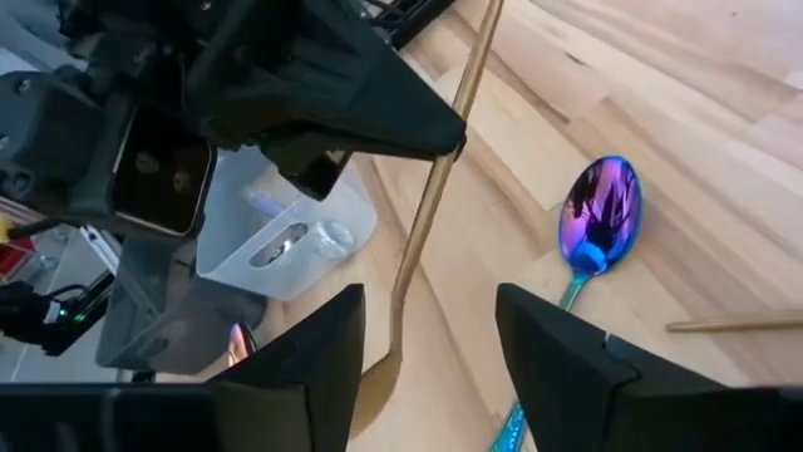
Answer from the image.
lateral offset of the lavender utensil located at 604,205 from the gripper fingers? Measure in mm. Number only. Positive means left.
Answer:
-99
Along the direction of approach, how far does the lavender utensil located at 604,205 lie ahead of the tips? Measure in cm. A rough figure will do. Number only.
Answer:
11
